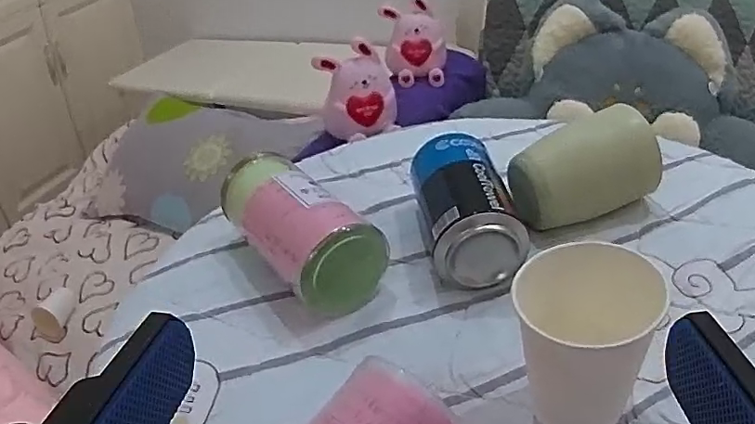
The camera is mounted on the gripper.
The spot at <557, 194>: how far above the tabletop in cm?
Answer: 3.6 centimetres
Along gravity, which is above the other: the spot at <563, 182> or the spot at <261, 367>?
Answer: the spot at <563, 182>
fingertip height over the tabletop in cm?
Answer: 16.9 centimetres
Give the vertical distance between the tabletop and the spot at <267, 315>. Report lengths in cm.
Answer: 0.0 centimetres
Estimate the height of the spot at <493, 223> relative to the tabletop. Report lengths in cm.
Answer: 4.9 centimetres
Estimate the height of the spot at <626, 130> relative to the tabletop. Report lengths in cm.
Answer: 6.8 centimetres
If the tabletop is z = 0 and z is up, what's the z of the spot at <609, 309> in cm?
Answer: 5.3 centimetres
